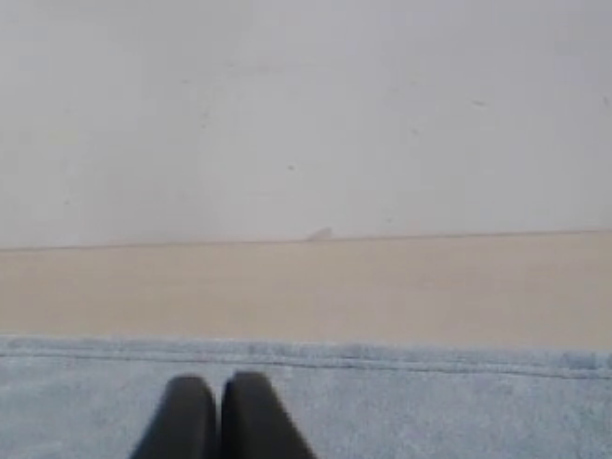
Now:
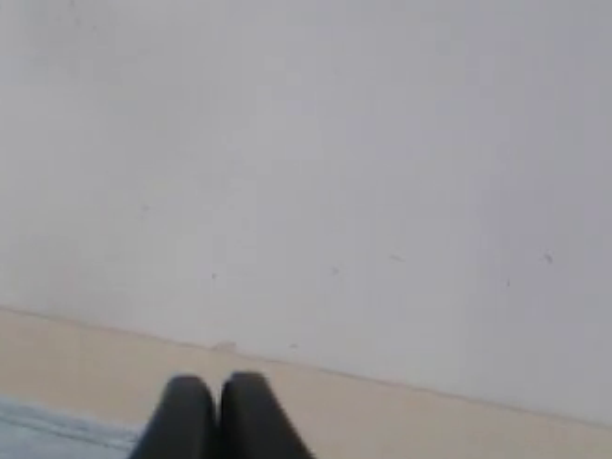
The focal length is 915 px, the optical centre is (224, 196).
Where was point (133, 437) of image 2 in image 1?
[248, 348]
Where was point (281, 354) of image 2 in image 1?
[379, 229]
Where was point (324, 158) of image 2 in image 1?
[378, 17]
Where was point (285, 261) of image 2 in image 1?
[362, 134]
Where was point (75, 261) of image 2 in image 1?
[150, 184]
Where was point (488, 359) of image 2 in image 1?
[601, 185]
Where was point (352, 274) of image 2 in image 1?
[436, 131]
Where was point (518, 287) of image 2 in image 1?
out of view
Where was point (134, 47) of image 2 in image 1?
out of view
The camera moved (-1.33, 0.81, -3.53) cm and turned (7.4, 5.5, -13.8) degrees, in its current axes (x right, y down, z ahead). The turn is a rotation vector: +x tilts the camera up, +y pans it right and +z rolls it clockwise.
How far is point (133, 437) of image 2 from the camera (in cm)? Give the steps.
Match in image 1: (248, 348)
Lens distortion: small
With the camera's turn undone = (248, 348) rotated by (-7.4, -5.5, 13.8) degrees = (107, 463)
Parallax in x = 107 - 133 = -26 px
Pixels from centre = 107 - 224 = -117 px
Depth = (focal length * move right - pixels from centre * move ahead) / parallax = (915 * (-1.33) - (-117) * (-3.53)) / (-26) = (-1216.95 - 413.01) / (-26) = -1629.96 / (-26) = 62.7 cm
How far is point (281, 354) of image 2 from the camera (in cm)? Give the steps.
Match in image 1: (379, 229)
Lens distortion: small
With the camera's turn undone = (379, 229) rotated by (-7.4, -5.5, 13.8) degrees = (266, 372)
Parallax in y = 372 - 354 = 18 px
Pixels from centre = 372 - 196 = 176 px
Depth = (focal length * move down - pixels from centre * move ahead) / parallax = (915 * 0.81 - 176 * (-3.53)) / 18 = (741.15 - (-621.28)) / 18 = 1362.43 / 18 = 75.7 cm
